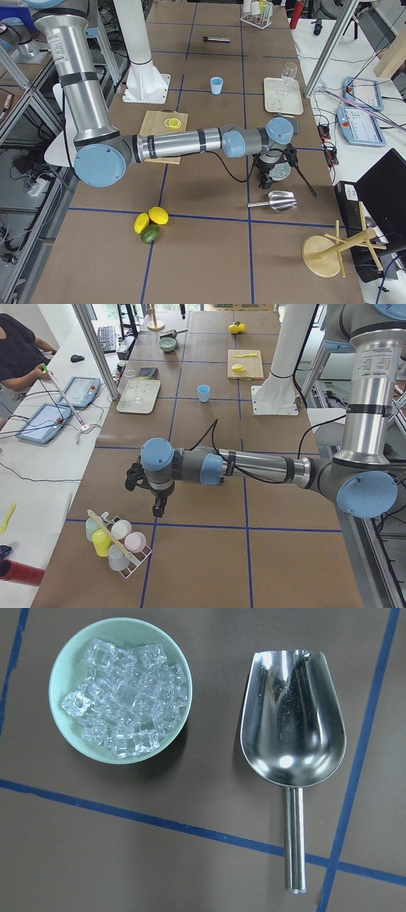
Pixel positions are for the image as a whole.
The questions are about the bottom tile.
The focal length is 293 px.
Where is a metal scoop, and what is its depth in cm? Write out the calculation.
Pixel: (293, 722)
Edge pixels: (293, 650), (293, 892)
Size in pixels = 892 − 650 = 242 px
Actual size ≈ 23.5 cm
Distance from the camera = focal length × actual size ÷ size in pixels = 293 × 23.5 ÷ 242 = 28.5 cm
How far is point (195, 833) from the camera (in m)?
0.325
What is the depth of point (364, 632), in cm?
31.0
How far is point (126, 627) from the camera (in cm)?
27.7
